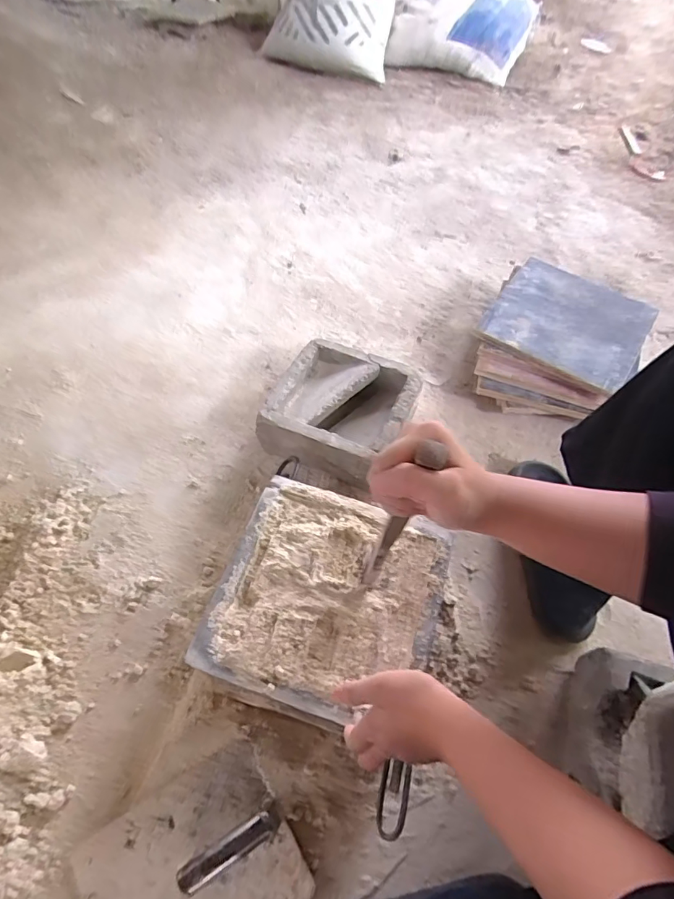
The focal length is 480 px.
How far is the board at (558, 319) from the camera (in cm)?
84.4
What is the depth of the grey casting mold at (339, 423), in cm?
75.6
